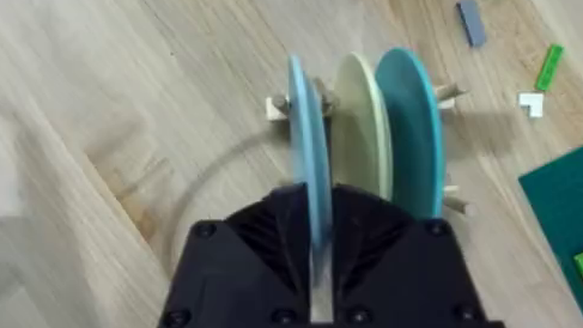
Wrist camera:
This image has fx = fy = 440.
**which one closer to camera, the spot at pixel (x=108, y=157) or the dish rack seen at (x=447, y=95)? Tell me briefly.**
Going with the dish rack seen at (x=447, y=95).

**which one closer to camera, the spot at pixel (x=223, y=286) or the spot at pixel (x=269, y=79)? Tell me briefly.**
Going with the spot at pixel (x=223, y=286).

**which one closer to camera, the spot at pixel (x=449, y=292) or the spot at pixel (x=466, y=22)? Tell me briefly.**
Going with the spot at pixel (x=449, y=292).

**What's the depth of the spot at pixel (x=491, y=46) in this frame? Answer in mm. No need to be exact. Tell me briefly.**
298 mm from the camera.

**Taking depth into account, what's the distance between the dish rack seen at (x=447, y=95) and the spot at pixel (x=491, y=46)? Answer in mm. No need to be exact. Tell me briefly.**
About 69 mm.

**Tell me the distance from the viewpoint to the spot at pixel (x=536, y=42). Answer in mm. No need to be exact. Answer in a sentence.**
The spot at pixel (x=536, y=42) sits about 296 mm away.

